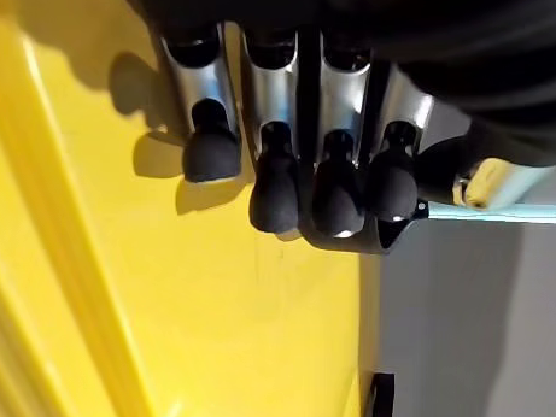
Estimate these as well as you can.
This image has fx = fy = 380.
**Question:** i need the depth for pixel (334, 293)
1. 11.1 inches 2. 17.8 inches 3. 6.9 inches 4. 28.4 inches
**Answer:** 1. 11.1 inches

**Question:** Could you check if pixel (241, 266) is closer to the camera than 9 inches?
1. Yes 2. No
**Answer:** 1. Yes

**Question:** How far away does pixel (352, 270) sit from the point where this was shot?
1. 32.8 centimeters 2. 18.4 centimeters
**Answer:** 1. 32.8 centimeters

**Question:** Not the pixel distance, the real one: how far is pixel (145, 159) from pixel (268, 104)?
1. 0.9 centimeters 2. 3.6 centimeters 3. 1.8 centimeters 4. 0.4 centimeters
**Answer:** 2. 3.6 centimeters

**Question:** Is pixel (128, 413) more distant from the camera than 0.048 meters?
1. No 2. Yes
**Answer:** 2. Yes

